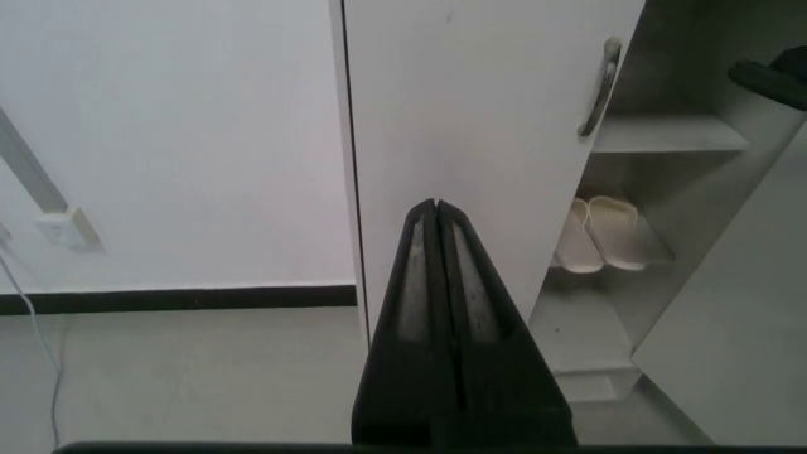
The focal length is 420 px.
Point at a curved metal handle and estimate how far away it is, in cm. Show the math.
Location: (612, 43)
Opposite edges: (586, 136), (617, 38)
Apparent span = sqrt((617 - 586)^2 + (136 - 38)^2) = 103 px
True span: about 9.3 cm
Distance from the camera = focal length * true span / apparent span = 420 * 9.3 / 103 = 37.9 cm
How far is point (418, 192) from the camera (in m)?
0.449
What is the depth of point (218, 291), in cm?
97.0
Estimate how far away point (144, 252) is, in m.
0.893
